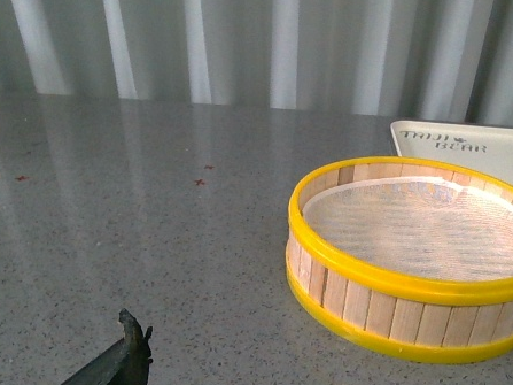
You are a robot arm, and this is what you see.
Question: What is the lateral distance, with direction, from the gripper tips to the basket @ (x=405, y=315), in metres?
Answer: The horizontal offset in the image from the tool tip to the basket is 0.064 metres right.

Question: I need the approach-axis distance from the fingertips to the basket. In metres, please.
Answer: The along-axis distance from the fingertips to the basket works out to 0.162 metres.

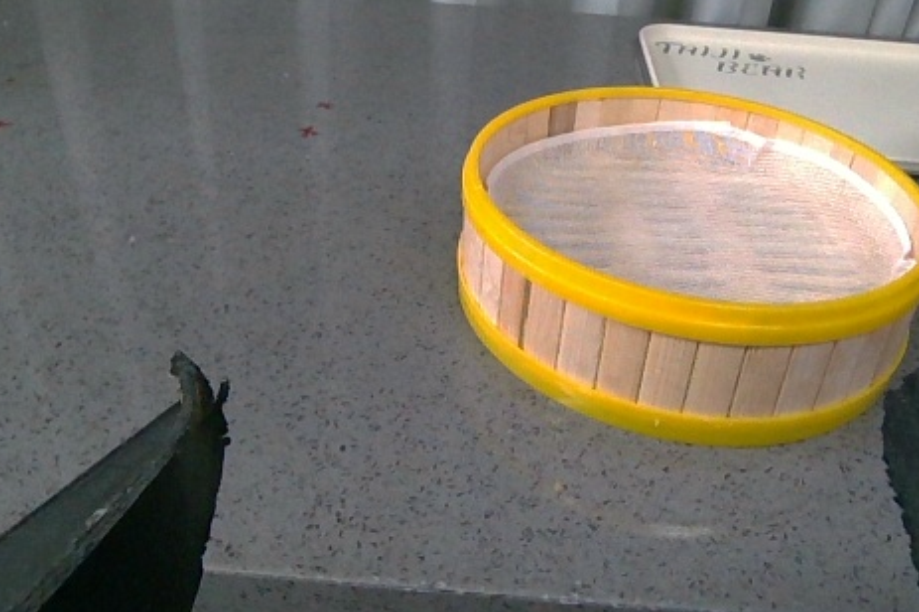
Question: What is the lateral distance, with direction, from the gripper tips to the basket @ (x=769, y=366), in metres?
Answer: The horizontal offset in the image from the tool tip to the basket is 0.101 metres right.

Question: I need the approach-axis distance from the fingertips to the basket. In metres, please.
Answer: The along-axis distance from the fingertips to the basket works out to 0.156 metres.

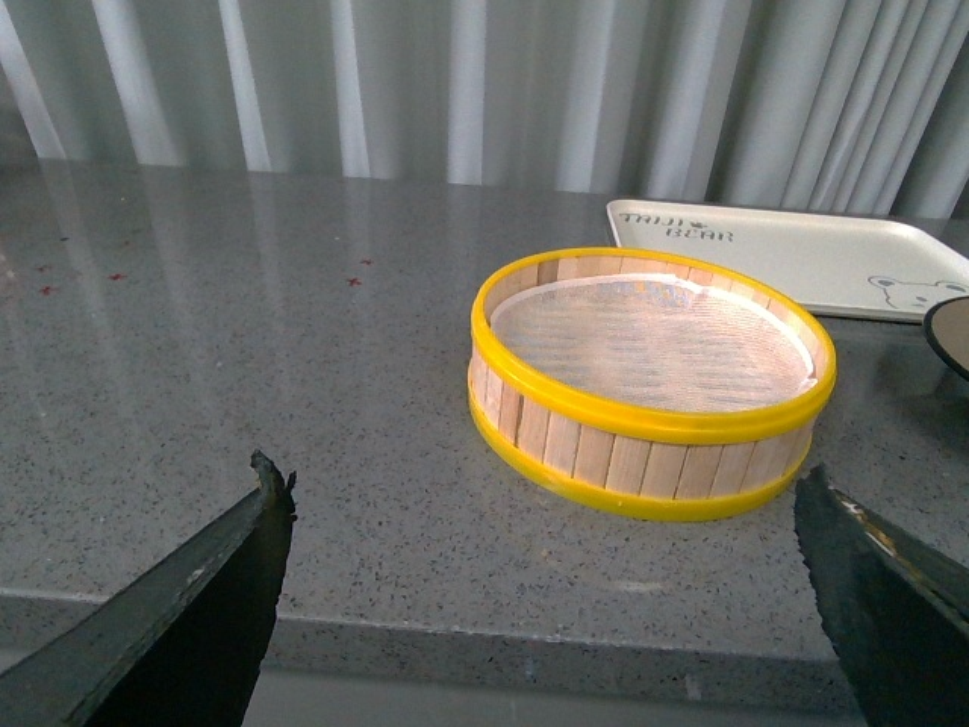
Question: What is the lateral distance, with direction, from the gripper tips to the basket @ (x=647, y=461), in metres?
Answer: The horizontal offset in the image from the tool tip to the basket is 0.072 metres right.

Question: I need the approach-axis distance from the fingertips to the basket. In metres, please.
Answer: The along-axis distance from the fingertips to the basket works out to 0.159 metres.

